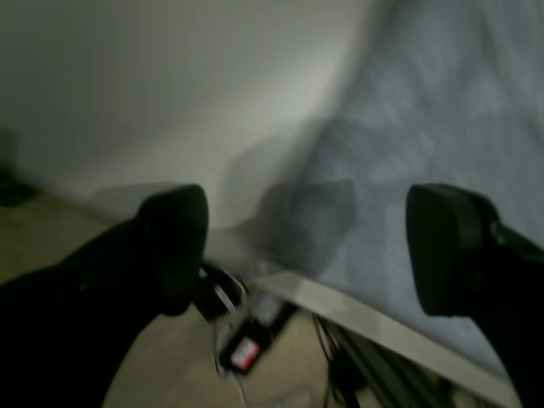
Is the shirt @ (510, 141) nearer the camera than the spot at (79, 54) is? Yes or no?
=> No
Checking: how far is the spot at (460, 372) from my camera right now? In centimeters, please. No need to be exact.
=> 19
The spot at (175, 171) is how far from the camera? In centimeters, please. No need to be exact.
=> 14
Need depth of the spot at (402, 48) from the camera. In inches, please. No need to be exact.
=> 6
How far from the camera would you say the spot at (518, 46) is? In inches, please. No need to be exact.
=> 6
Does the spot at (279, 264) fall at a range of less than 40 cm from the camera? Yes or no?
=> Yes
